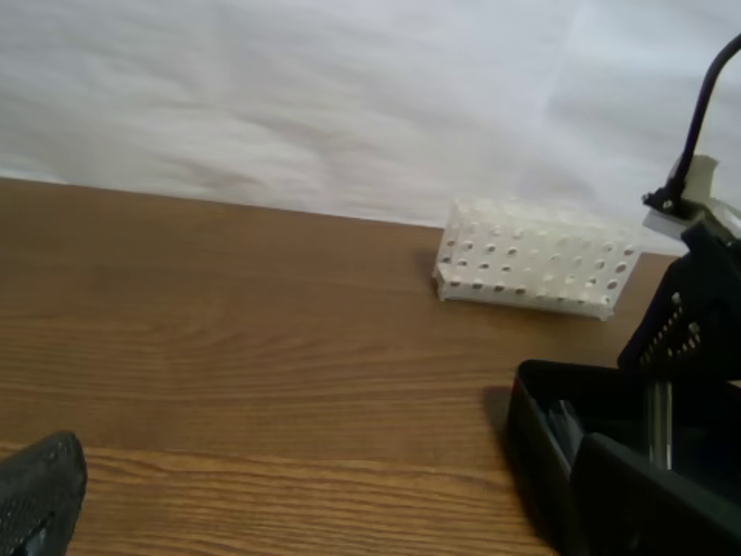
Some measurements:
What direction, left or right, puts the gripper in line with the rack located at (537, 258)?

right

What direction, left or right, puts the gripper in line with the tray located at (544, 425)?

right

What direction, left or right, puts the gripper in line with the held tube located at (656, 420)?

right

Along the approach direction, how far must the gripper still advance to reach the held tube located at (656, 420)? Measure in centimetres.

18.3

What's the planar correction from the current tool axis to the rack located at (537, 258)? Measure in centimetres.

right by 18.0; down by 12.1

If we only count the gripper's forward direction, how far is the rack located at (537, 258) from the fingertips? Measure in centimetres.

37.6

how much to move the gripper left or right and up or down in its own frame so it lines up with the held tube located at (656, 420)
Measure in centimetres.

right by 19.9; down by 14.6

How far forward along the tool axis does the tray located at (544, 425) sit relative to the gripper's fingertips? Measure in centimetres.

17.2

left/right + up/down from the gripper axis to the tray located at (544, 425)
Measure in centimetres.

right by 12.4; down by 14.3

